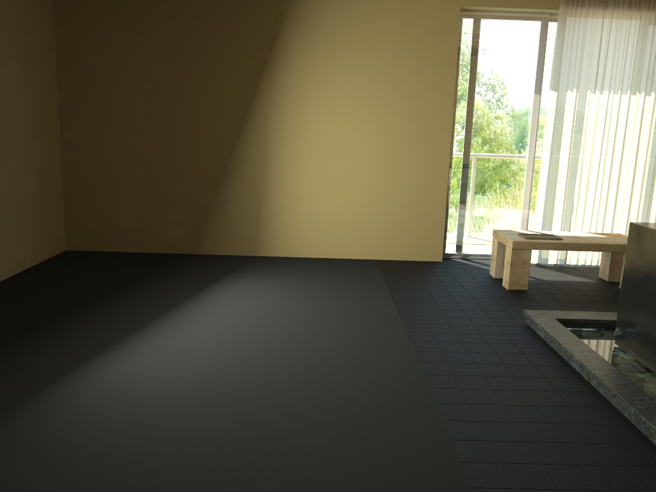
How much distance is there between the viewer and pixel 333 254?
5415 millimetres

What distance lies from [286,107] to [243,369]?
2931 millimetres

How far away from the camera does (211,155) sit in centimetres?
523

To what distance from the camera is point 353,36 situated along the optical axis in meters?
5.04

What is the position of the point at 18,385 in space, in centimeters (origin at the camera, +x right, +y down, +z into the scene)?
(-143, 68, 262)

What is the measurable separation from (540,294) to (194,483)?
3.28 meters

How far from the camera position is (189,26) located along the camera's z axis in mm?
5013

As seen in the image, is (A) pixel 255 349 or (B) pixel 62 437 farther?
(A) pixel 255 349

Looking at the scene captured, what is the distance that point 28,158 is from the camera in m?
4.63

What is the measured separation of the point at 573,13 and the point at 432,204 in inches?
81.2

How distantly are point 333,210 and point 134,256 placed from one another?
6.17 feet

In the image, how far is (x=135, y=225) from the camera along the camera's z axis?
17.5 feet

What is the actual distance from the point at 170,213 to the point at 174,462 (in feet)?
11.6

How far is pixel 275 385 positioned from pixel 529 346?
1.55 m

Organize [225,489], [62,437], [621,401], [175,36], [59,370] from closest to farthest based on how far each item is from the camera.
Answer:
[225,489]
[62,437]
[621,401]
[59,370]
[175,36]

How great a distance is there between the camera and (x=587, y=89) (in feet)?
16.8

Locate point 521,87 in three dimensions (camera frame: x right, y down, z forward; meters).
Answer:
(1.81, -1.40, 5.31)

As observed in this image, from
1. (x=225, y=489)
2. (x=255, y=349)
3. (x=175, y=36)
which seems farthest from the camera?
(x=175, y=36)

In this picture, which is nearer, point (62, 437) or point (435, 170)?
point (62, 437)

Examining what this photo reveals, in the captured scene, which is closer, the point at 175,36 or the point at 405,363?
the point at 405,363

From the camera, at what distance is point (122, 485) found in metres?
1.92

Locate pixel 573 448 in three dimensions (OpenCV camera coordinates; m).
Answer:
(0.97, 0.84, 2.25)

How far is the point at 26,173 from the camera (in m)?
4.60
